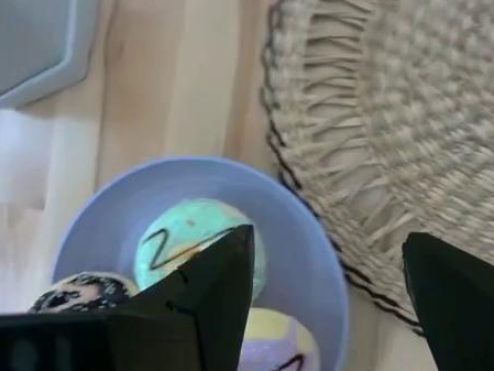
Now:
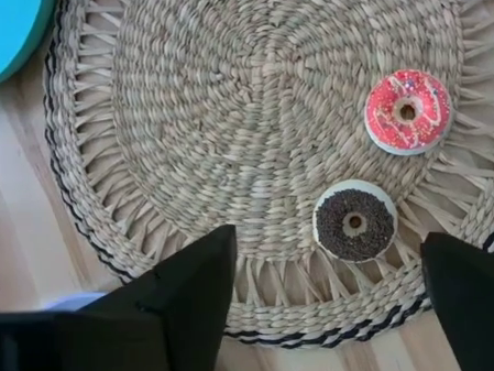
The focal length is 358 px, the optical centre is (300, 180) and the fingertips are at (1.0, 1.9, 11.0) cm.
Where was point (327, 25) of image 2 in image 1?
out of view
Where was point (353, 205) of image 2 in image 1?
out of view
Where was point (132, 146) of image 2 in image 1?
[376, 53]
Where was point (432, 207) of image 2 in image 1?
out of view
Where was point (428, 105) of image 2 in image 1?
out of view
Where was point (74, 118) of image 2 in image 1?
out of view
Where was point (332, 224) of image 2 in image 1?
out of view
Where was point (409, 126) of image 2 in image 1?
out of view
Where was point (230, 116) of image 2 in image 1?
out of view
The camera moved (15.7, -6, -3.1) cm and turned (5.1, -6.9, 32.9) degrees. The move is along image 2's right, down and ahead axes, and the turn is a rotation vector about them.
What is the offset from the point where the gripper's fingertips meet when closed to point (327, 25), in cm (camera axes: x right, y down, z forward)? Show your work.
Match in image 1: out of view, so can't triangulate
Depth ≈ 23.3 cm
Right of the camera = (x - centre x) * depth / focal length = (327 - 300) * 23.3 / 358 = 1.8 cm
Down from the camera = (y - centre y) * depth / focal length = (25 - 180) * 23.3 / 358 = -10.1 cm
Offset = (right, down, depth) - fingertips = (1.8, -10.1, 23.3) - (1.0, 1.9, 11.0) = (0.8, -12.0, 12.3) cm
If I closed now, would that point be between the fingertips? no
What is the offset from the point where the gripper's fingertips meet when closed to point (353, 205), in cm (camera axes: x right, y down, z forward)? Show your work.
Match in image 1: out of view, so can't triangulate
Depth ≈ 20.5 cm
Right of the camera = (x - centre x) * depth / focal length = (353 - 300) * 20.5 / 358 = 3.0 cm
Down from the camera = (y - centre y) * depth / focal length = (205 - 180) * 20.5 / 358 = 1.4 cm
Offset = (right, down, depth) - fingertips = (3.0, 1.4, 20.5) - (1.0, 1.9, 11.0) = (2.0, -0.5, 9.5) cm
If I closed now, would that point be between the fingertips? no
